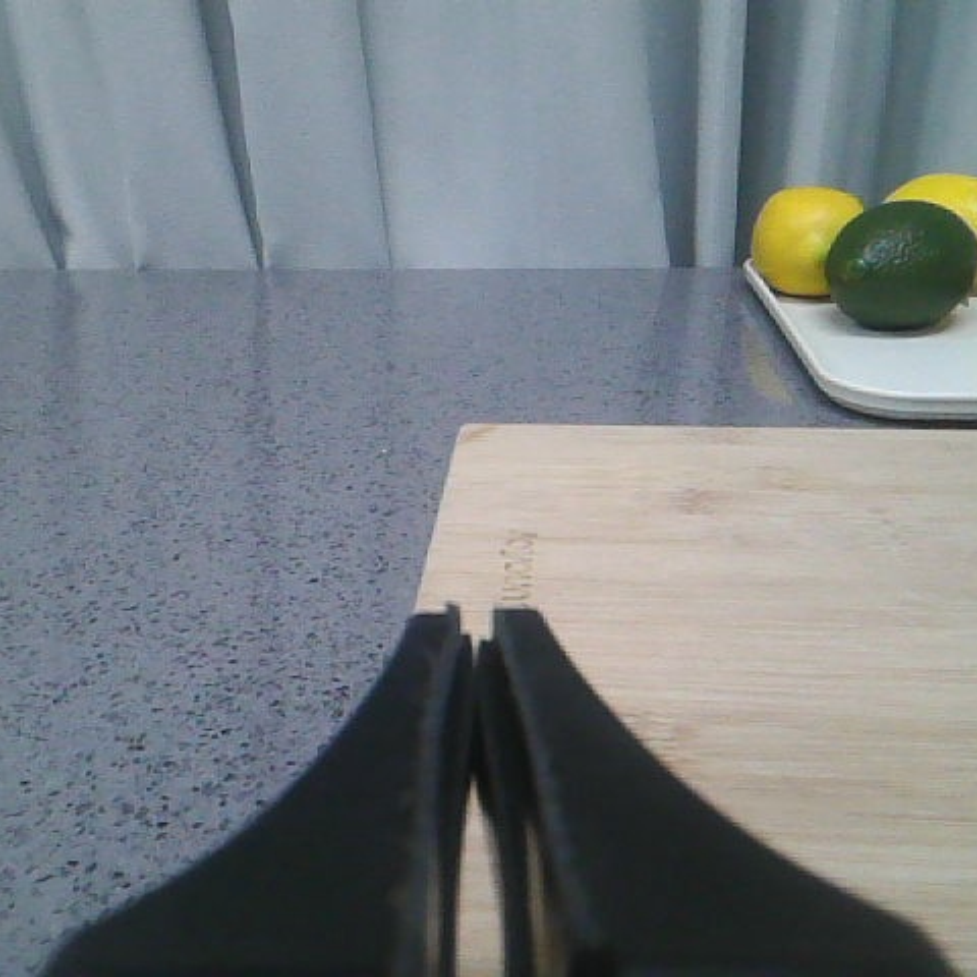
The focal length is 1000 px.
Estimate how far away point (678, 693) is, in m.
0.228
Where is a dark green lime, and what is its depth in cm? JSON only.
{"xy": [904, 259], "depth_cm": 48.7}
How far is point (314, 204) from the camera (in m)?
0.676
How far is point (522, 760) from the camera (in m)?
0.090
